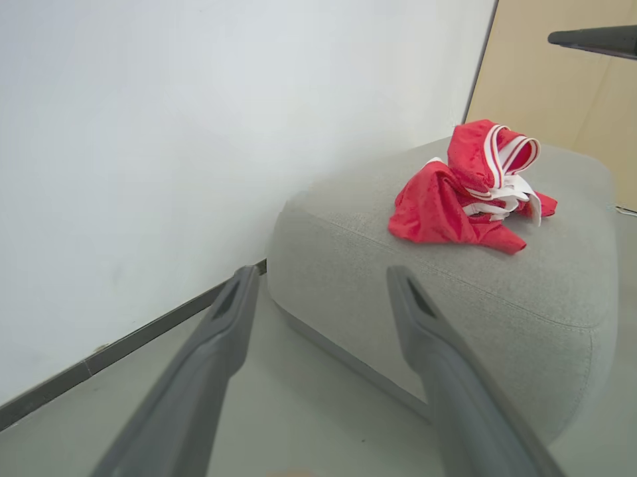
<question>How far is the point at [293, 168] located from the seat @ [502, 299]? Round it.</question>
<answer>About 59 centimeters</answer>
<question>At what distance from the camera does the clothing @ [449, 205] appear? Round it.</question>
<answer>About 41 centimeters</answer>
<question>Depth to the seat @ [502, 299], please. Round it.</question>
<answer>About 38 centimeters</answer>
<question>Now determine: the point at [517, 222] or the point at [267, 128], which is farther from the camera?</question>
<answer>The point at [267, 128]</answer>
